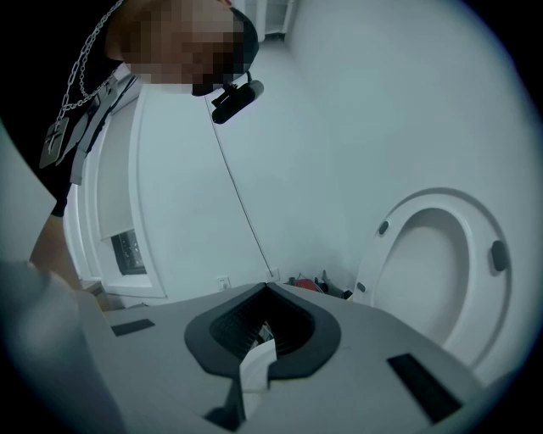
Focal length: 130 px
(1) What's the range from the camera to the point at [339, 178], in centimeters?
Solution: 77.8 centimeters.
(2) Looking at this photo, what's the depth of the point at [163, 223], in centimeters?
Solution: 71.1 centimeters.
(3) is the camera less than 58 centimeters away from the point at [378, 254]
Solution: Yes.
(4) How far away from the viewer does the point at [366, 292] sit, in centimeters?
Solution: 28.7 centimeters.
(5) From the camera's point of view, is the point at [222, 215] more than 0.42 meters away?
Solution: Yes.
